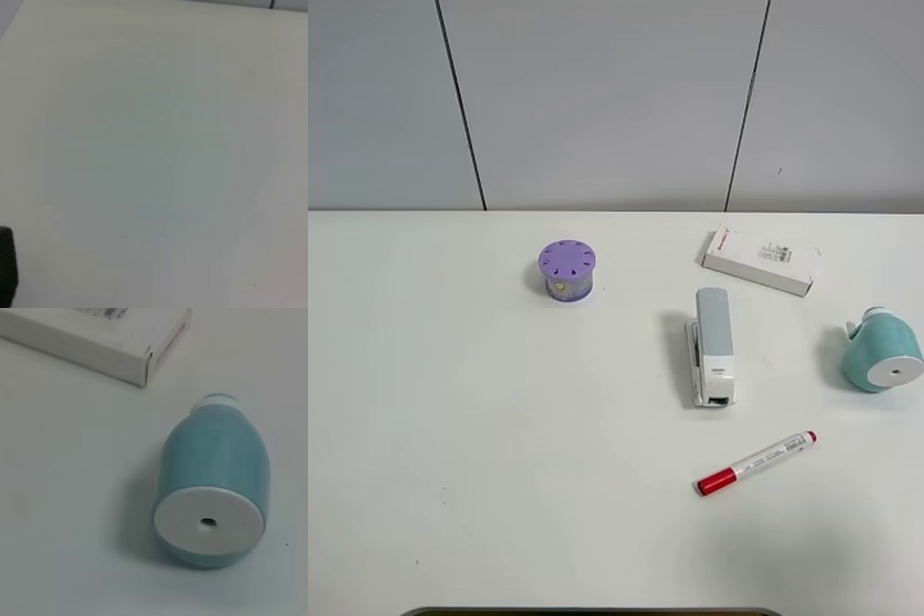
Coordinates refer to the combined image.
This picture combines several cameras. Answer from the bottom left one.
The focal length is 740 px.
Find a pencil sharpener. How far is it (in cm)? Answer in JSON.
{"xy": [212, 484], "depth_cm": 37.4}
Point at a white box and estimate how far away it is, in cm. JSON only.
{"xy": [82, 318], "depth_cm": 53.8}
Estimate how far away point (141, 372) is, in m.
0.54
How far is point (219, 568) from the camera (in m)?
0.45
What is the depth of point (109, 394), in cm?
54.2
